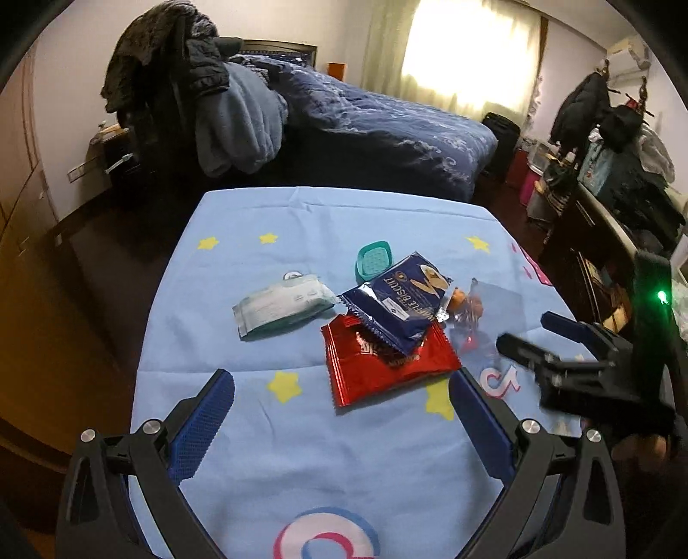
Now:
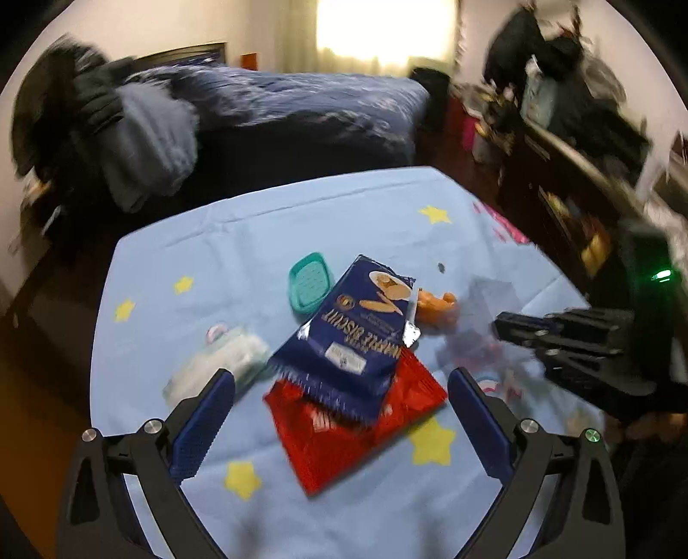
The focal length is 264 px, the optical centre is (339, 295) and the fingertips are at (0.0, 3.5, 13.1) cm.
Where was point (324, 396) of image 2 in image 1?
[375, 329]
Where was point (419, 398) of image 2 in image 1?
[439, 361]
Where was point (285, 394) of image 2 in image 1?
[345, 323]
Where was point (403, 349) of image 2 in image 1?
[435, 322]
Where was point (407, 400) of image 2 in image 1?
[431, 358]
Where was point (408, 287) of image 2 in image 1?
[447, 283]
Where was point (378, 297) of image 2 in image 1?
[424, 282]
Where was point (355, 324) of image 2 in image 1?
[406, 292]
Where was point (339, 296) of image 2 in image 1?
[397, 272]
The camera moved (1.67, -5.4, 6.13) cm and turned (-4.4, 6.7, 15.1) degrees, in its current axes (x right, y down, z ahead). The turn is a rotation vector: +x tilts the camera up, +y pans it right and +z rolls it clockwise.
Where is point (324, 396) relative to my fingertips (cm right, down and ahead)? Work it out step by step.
In image 1: (375, 329)
Lens distortion: small
Corrected for the turn = (375, 329) rotated by (4.4, -6.7, -15.1) degrees = (349, 302)
Parallax in y = 302 − 396 = -94 px
Pixels from centre = 302 − 295 = 7 px
Depth = (focal length × move down − pixels from centre × move ahead) ÷ parallax = (264 × (-5.4) − 7 × 6.13) ÷ (-94) = (-1425.6 − 42.91) ÷ (-94) = -1468.51 ÷ (-94) = 15.6 cm
Right of the camera ≈ -1.0 cm
Down from the camera ≈ 6.3 cm
Offset = (right, down, depth) − fingertips = (-1.0, 6.3, 15.6) − (0.0, 3.5, 13.1) = (-1.0, 2.8, 2.5) cm
Is that point where the fingertips would close? no
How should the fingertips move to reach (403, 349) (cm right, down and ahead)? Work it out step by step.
In image 1: (435, 322)
Lens distortion: small
Corrected for the turn = (435, 322) rotated by (4.4, -6.7, -15.1) degrees = (402, 280)
Parallax in y = 280 − 349 = -69 px
Pixels from centre = 280 − 295 = -15 px
Depth = (focal length × move down − pixels from centre × move ahead) ÷ parallax = (264 × (-5.4) − (-15) × 6.13) ÷ (-69) = (-1425.6 − (-91.95)) ÷ (-69) = -1333.65 ÷ (-69) = 19.3 cm
Right of the camera ≈ 4.8 cm
Down from the camera ≈ 4.1 cm
Offset = (right, down, depth) − fingertips = (4.8, 4.1, 19.3) − (0.0, 3.5, 13.1) = (4.8, 0.6, 6.2) cm
Is that point where the fingertips would close? no
